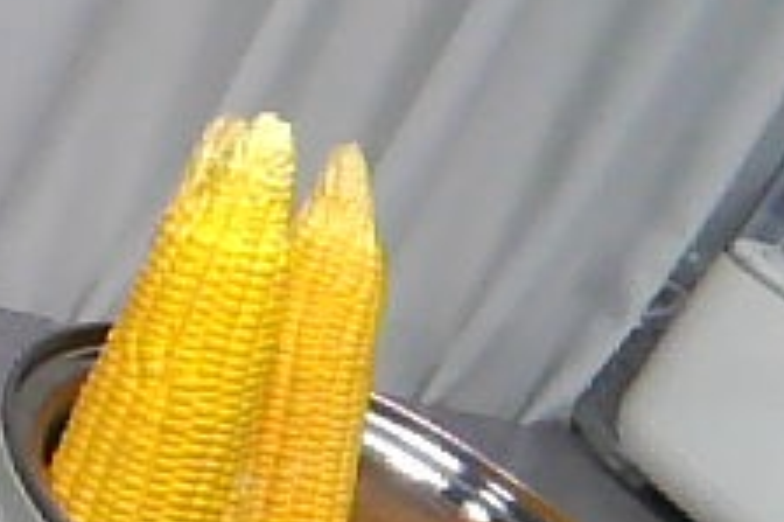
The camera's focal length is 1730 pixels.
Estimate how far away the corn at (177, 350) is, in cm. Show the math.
Actual size ≈ 4.4 cm
Edge pixels: (114, 327), (265, 384)
Size in the image = √((265 - 114)² + (384 - 327)²) = 161 px
Depth = focal length · actual size / size in the image = 1730 · 4.4 / 161 = 47.3 cm
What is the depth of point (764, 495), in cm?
104.6
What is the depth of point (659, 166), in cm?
109.3
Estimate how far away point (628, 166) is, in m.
1.067
